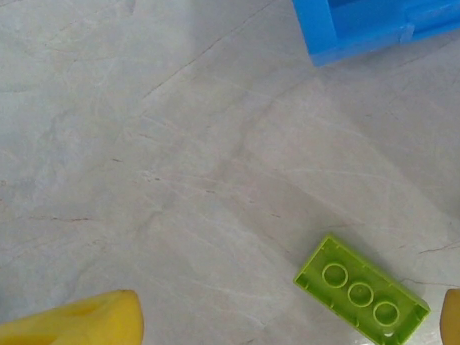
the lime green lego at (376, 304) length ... 2.4 inches
